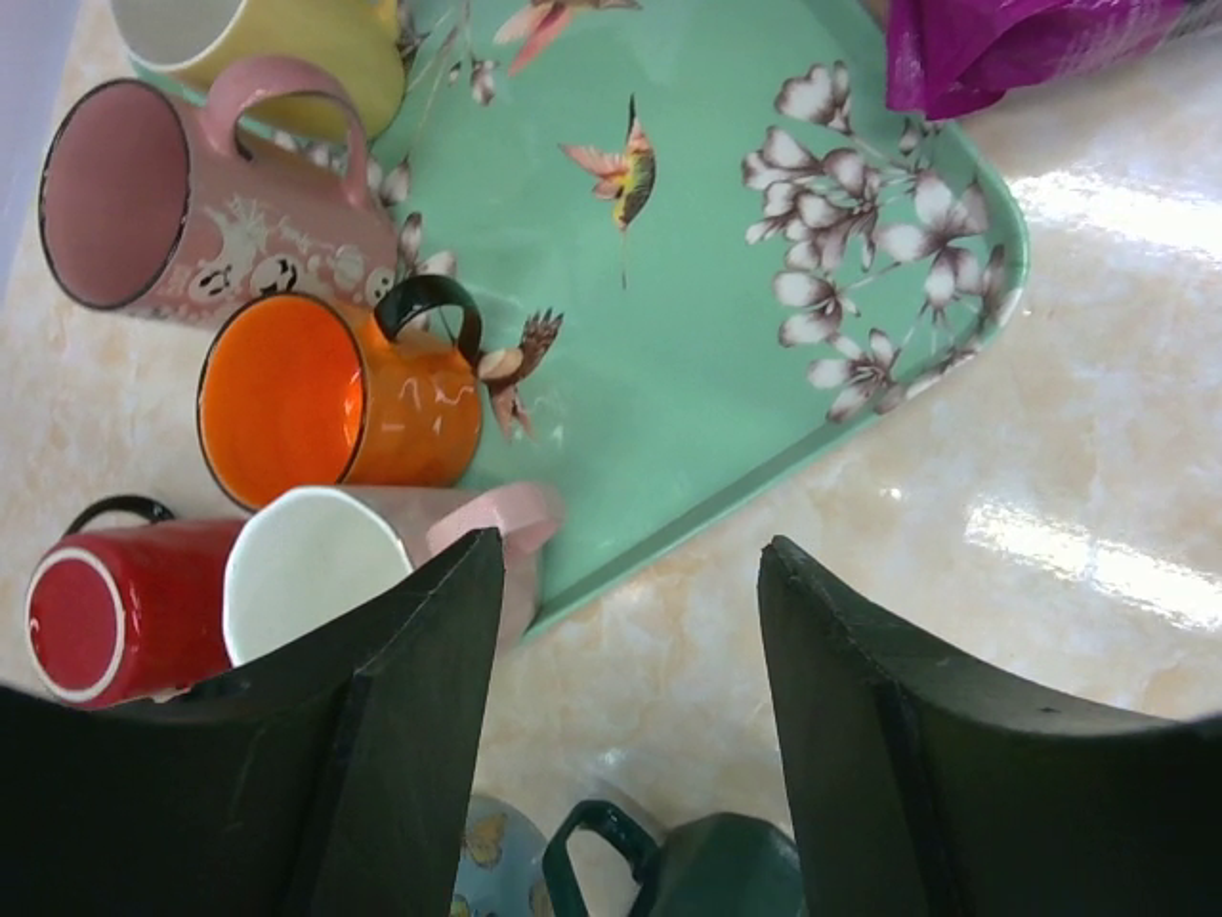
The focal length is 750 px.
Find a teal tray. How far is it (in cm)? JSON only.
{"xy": [825, 247], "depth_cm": 29.6}
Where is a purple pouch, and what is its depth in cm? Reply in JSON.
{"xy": [957, 52], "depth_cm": 23.1}
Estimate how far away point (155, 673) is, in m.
0.34
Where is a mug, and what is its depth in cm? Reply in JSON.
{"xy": [184, 249], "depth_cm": 26.4}
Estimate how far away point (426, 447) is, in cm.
31.2
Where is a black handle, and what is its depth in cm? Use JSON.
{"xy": [146, 507], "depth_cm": 41.8}
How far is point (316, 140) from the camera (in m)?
0.39
